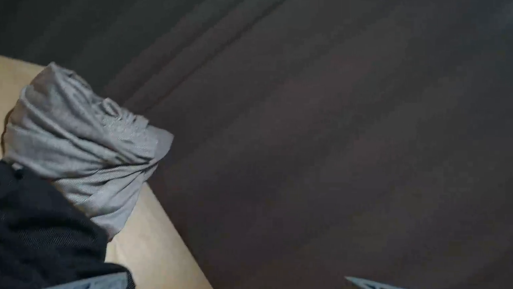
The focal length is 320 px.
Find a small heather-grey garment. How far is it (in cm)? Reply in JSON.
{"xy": [80, 141], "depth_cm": 36.4}
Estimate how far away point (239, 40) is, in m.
1.041
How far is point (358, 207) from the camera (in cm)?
102.0
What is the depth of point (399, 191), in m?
0.981
